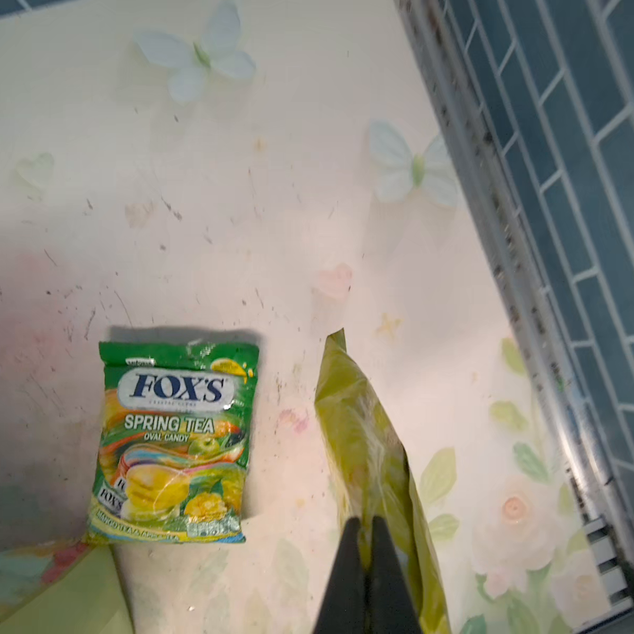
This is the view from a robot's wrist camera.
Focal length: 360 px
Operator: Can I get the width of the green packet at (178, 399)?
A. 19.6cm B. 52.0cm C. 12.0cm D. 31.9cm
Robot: C
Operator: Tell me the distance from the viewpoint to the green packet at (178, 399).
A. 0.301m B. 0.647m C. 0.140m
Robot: A
